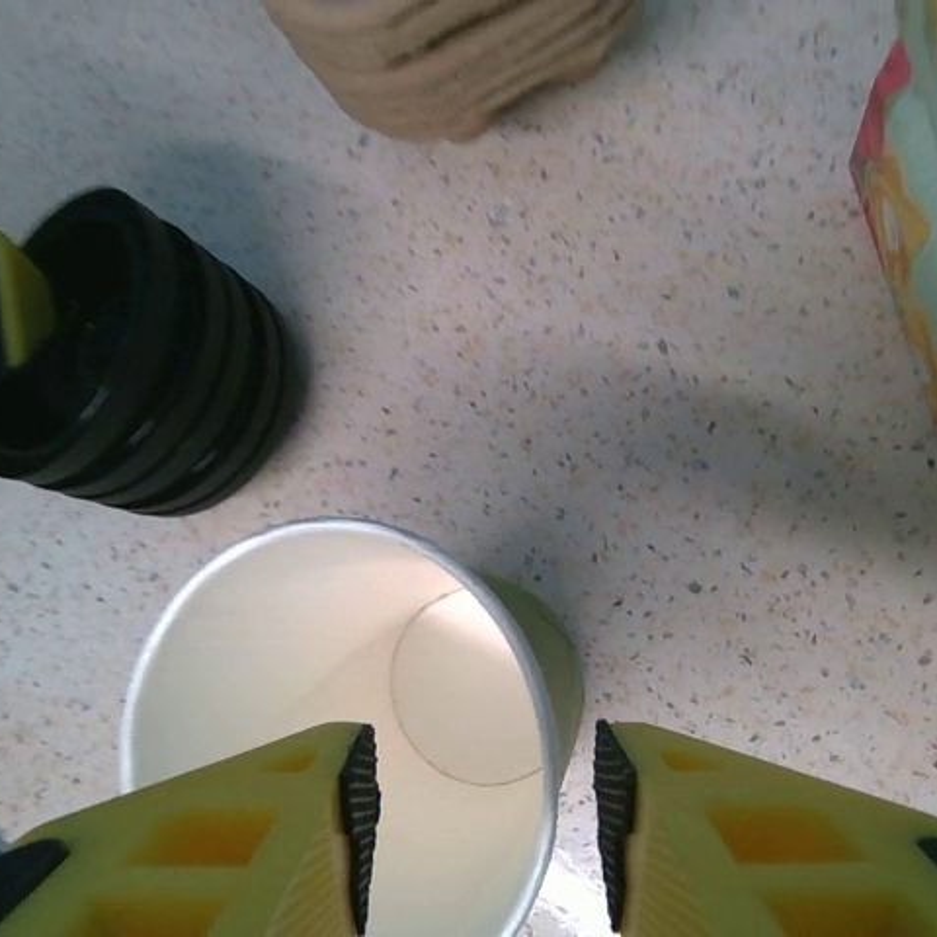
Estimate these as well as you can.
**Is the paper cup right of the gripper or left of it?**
Left.

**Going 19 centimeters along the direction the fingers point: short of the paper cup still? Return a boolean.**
False

